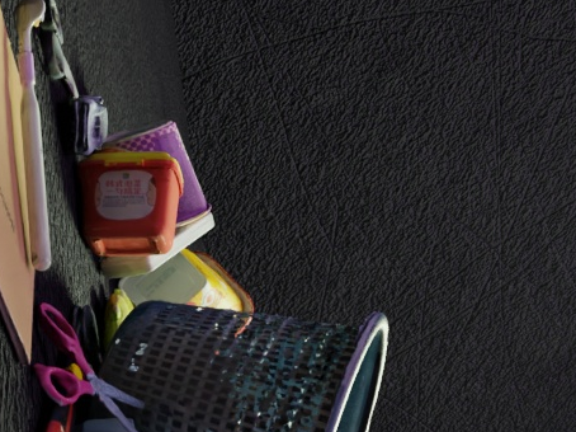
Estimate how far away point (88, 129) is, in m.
1.004
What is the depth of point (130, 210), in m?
1.002
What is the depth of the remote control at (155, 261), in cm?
115.5
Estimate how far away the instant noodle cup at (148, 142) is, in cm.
118.0
